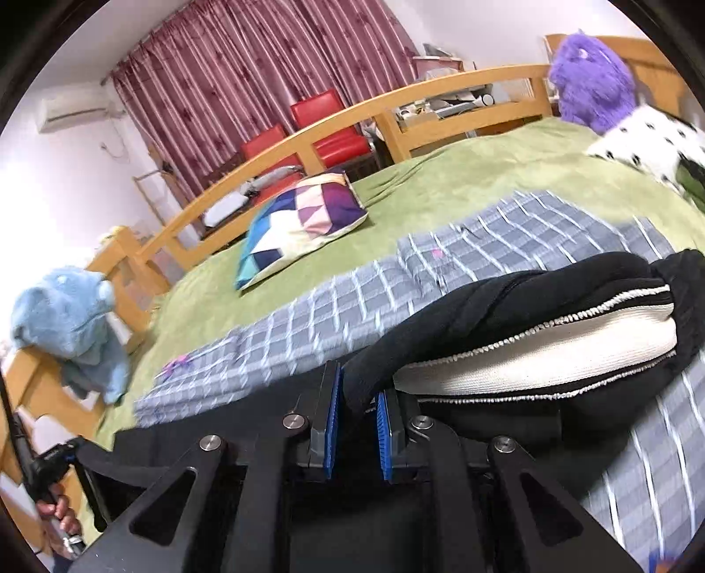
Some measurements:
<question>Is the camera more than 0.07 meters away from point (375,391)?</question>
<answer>Yes</answer>
